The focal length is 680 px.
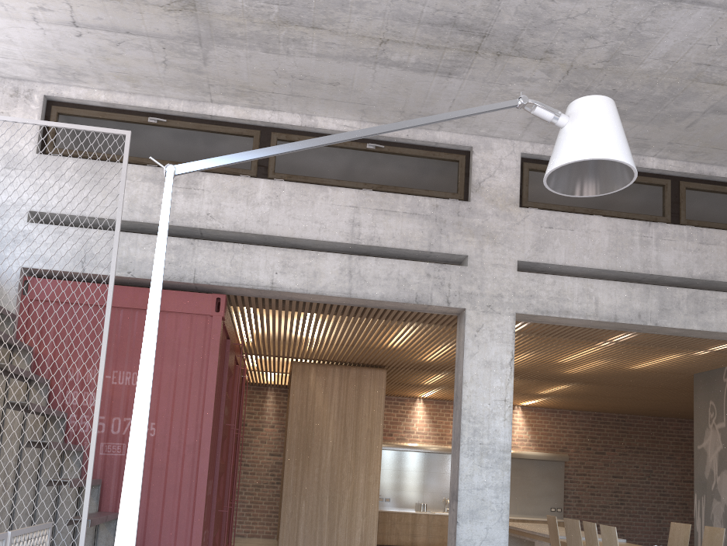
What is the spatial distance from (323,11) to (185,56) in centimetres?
146

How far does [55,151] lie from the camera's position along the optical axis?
6.95m

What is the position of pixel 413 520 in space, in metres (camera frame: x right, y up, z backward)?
(0.99, -4.82, -12.79)

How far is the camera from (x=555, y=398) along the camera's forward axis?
43.2 feet

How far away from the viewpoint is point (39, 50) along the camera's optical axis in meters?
6.57

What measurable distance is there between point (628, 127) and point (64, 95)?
18.4 feet

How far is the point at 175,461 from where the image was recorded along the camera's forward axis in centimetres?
628

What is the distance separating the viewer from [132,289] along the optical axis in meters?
6.68

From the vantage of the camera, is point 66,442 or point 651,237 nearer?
point 66,442

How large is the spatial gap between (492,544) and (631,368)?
4.36m

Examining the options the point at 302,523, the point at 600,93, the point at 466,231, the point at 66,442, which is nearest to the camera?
the point at 66,442

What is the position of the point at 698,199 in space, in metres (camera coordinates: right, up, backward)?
(3.70, 0.79, -7.76)

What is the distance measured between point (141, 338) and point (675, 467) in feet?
42.4

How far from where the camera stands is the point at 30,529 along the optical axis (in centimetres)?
452

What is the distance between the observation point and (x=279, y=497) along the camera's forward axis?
13.6m

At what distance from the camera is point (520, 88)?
21.8 feet

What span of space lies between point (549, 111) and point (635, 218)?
178 inches

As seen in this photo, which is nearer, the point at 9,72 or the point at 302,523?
the point at 9,72

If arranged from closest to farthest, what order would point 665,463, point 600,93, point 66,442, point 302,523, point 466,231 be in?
point 66,442 → point 600,93 → point 466,231 → point 302,523 → point 665,463

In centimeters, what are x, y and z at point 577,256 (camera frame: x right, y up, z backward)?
(225, 16, -727)

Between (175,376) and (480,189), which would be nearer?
(175,376)

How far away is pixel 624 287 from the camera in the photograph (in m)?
7.24

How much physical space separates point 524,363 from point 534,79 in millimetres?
4463
